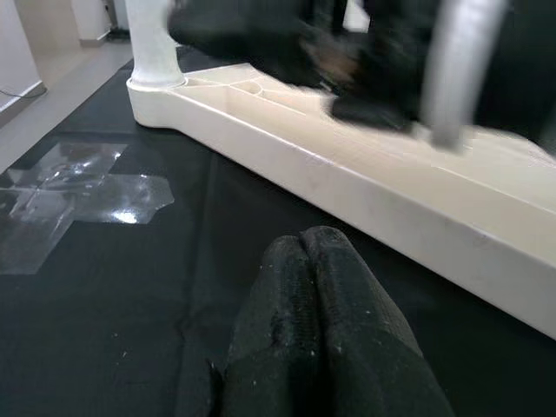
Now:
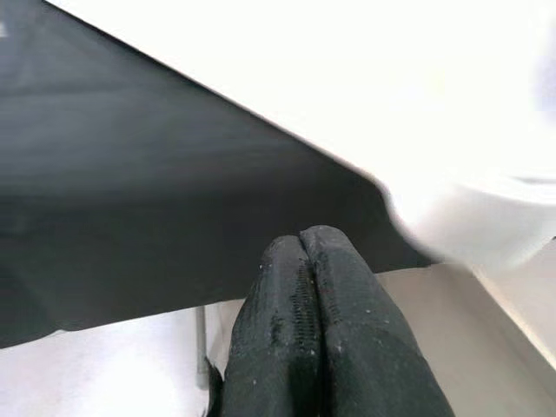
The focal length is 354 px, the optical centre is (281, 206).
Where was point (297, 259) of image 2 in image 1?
on the gripper
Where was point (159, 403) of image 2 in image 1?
out of view
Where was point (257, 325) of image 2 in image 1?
on the gripper
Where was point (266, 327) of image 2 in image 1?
on the gripper
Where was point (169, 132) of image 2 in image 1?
hidden
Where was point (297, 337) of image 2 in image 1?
on the gripper
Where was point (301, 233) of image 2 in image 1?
on the gripper
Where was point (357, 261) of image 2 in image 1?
on the gripper
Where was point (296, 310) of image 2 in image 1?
on the gripper
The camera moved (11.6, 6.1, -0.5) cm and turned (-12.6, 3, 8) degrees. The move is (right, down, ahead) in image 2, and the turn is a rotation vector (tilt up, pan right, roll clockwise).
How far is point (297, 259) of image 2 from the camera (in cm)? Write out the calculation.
In image 1: it moves with the camera, so can't triangulate
Depth ≈ 7.8 cm
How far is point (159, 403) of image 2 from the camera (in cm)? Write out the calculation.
In image 1: out of view, so can't triangulate
Depth ≈ 84.6 cm
